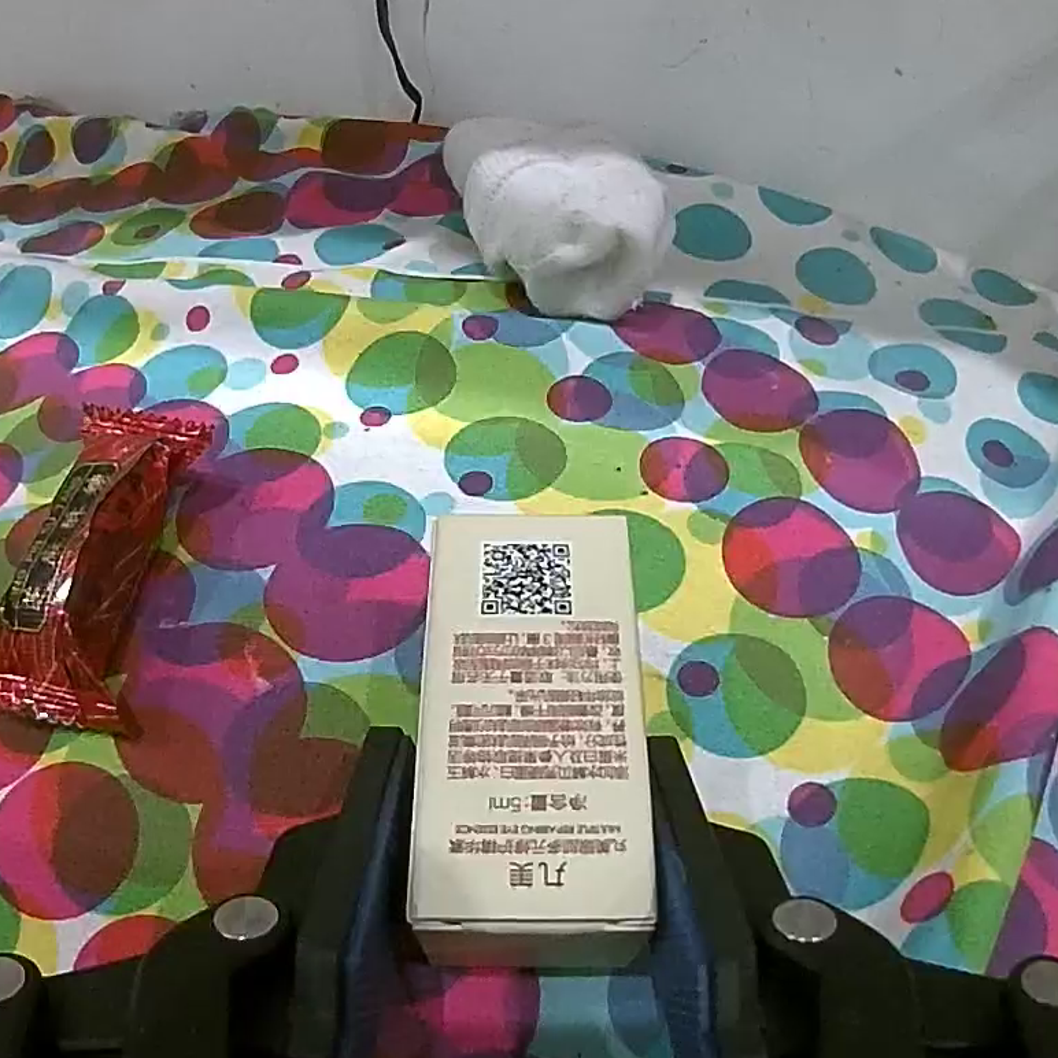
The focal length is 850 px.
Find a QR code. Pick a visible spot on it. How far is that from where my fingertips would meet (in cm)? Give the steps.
Where the fingertips would meet: at (521, 778), depth ≈ 12.9 cm
QR code: at (520, 577), depth ≈ 11.8 cm
Forward = object depth − fingertip depth = 11.8 − 12.9 = -1.1 cm
Right of the fingertips ≈ 0.0 cm
Down from the fingertips ≈ -3.2 cm
Total distance = √(forward² + right² + down²) = √((-1.1)² + 0.0² + (-3.2)²) = 3.4 cm
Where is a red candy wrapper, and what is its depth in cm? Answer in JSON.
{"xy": [63, 614], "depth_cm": 12.5}
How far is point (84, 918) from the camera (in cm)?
11.1
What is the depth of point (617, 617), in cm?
11.4
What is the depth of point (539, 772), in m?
0.100
